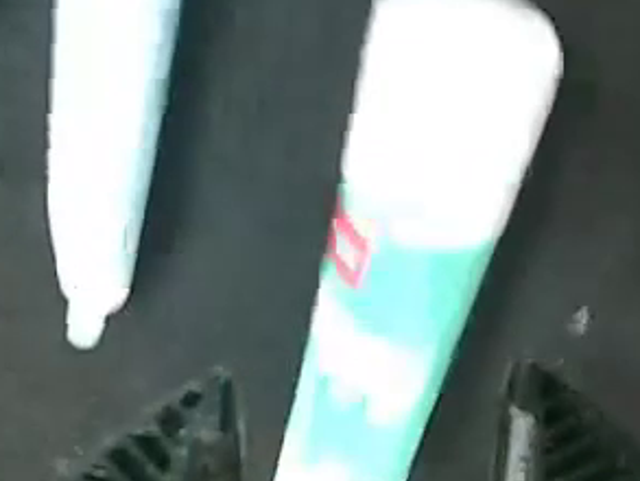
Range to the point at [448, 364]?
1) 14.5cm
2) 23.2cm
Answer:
1
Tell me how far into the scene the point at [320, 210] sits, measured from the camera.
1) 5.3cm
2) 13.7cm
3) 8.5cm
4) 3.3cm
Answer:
2
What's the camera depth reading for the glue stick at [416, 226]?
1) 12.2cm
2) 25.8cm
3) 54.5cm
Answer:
1
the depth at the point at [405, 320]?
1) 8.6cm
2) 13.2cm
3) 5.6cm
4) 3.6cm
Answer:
2
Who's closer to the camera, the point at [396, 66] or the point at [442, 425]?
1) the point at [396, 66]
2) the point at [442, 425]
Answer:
1
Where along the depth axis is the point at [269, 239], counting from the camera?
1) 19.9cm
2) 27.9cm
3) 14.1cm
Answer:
3
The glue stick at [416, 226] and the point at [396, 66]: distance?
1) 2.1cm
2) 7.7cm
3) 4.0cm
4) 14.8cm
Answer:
1
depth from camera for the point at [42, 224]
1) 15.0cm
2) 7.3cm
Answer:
1
